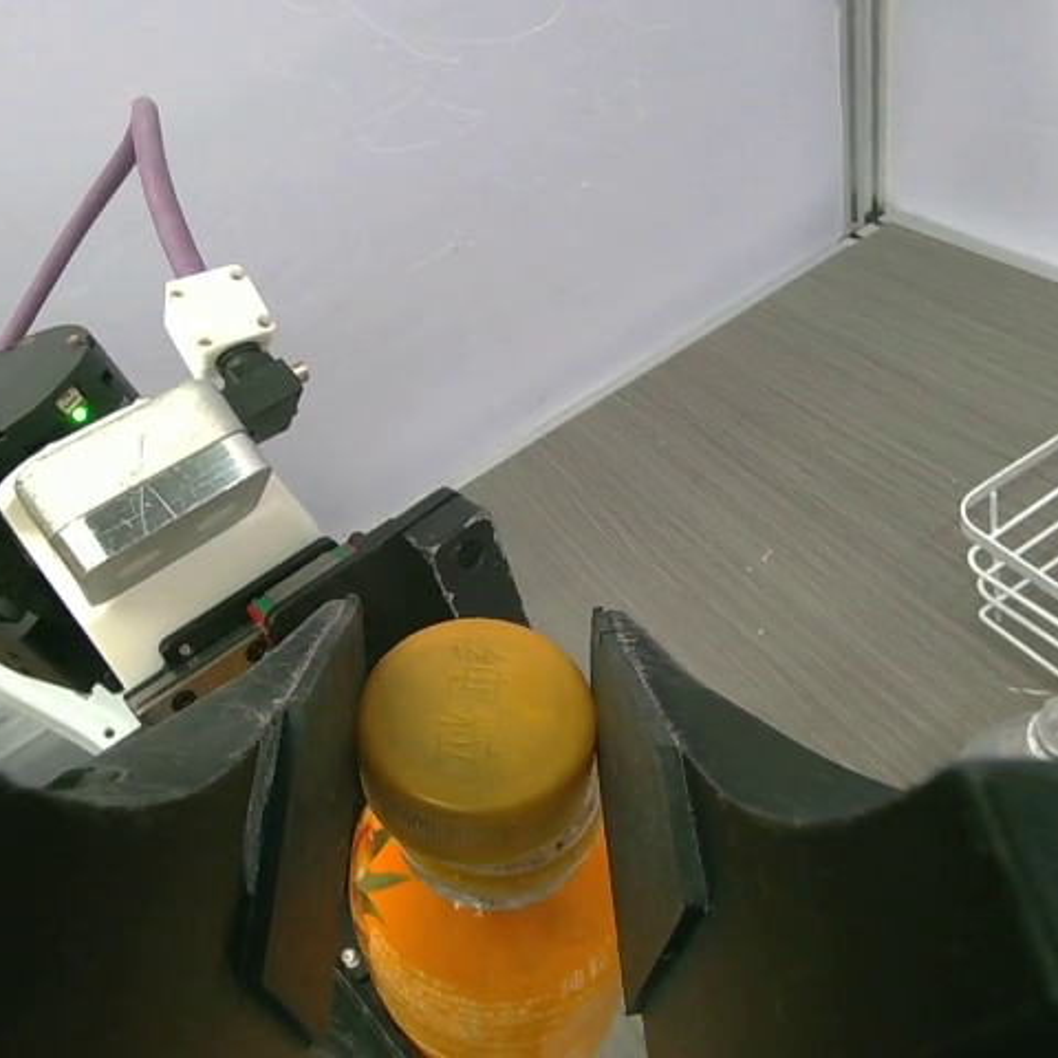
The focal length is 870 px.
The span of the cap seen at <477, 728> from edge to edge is 35 millimetres.
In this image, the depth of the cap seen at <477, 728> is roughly 129 millimetres.
